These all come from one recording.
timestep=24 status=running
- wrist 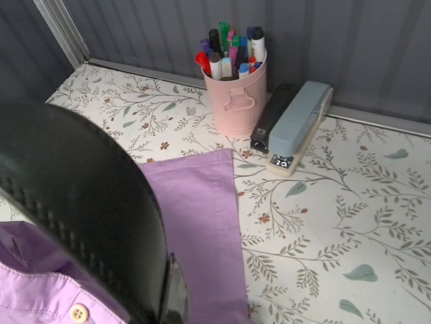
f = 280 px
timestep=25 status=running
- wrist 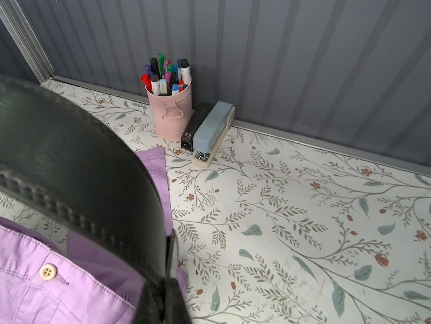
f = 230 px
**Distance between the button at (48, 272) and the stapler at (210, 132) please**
Approximately 33 cm.

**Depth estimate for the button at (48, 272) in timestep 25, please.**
Approximately 19 cm.

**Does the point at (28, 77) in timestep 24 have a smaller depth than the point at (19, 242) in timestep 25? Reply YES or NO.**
NO.

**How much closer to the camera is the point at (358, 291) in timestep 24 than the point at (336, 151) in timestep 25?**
15 cm.

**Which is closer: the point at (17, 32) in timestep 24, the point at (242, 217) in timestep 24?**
The point at (242, 217) in timestep 24.

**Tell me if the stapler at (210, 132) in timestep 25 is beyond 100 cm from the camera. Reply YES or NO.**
NO.

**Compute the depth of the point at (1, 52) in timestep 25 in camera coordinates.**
Approximately 53 cm.

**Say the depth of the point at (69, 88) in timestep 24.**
Approximately 68 cm.

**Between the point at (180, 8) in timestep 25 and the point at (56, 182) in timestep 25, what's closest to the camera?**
The point at (56, 182) in timestep 25.

